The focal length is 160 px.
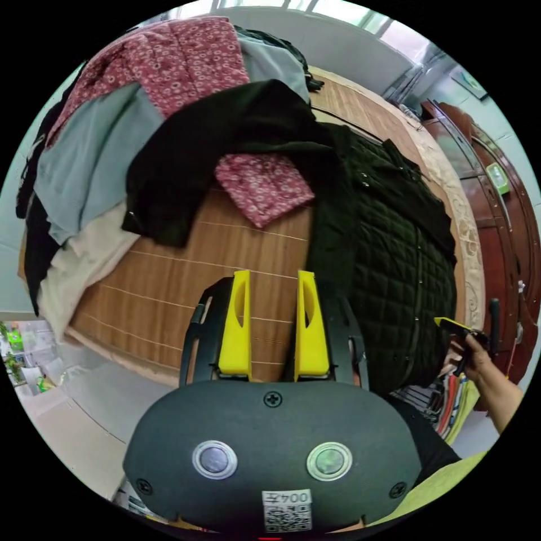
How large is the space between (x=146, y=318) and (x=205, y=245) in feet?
0.441

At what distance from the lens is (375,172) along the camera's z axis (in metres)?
0.267

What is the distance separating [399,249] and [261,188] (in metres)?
0.277

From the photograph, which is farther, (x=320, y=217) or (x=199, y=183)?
(x=320, y=217)

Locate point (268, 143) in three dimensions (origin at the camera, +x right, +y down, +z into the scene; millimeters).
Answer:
(-7, -195, 188)

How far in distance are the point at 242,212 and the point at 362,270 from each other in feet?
0.683

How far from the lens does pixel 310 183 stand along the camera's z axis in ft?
0.793

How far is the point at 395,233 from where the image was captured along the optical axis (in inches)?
10.05

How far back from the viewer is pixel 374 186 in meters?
0.259

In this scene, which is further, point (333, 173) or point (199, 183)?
point (333, 173)

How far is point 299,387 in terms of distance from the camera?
0.049 m

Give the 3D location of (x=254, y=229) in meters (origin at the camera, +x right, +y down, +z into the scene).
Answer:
(-0.027, -0.065, 0.219)

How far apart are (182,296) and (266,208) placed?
0.165 metres

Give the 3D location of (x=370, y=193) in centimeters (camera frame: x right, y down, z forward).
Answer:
(19.5, -16.6, 25.9)

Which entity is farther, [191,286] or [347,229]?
[347,229]

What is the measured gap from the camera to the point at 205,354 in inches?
2.56

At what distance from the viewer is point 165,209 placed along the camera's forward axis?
0.180 m

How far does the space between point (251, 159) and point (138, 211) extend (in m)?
0.174

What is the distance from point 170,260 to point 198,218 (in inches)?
2.81

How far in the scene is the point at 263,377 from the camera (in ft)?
0.628

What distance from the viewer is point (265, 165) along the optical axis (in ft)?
0.670
